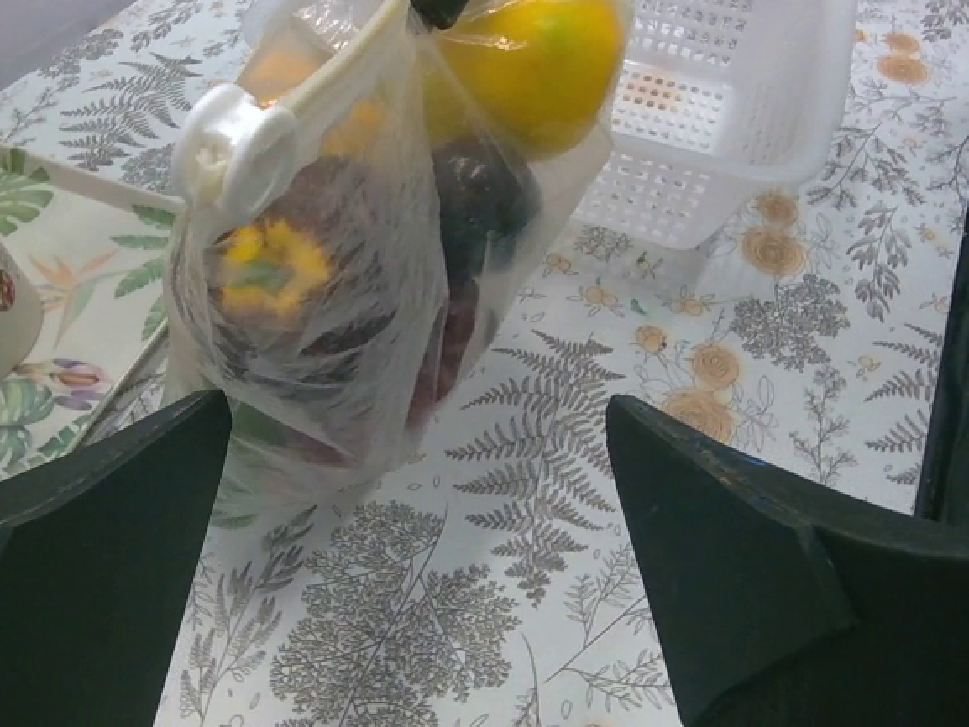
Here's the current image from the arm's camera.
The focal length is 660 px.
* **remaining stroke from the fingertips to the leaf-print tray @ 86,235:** 24.8 centimetres.
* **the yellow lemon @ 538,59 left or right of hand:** Right.
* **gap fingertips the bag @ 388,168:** 5.8 centimetres.
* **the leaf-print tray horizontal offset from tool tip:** 22.7 centimetres left.
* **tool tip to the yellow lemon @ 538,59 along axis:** 10.5 centimetres.
